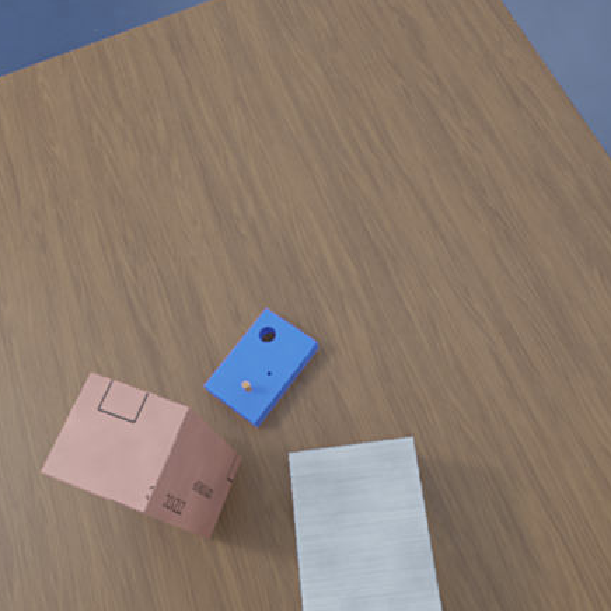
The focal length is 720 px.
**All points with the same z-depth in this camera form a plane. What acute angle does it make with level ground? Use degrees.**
24°.

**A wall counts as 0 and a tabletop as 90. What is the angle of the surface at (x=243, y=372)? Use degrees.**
90°.

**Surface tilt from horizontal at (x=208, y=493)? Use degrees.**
90°.

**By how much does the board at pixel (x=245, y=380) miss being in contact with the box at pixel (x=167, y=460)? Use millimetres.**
31 millimetres.

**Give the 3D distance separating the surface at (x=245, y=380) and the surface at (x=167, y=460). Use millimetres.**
195 millimetres.

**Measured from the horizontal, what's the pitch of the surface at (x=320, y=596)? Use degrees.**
0°.

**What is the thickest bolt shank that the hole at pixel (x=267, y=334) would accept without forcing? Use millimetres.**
17 millimetres.

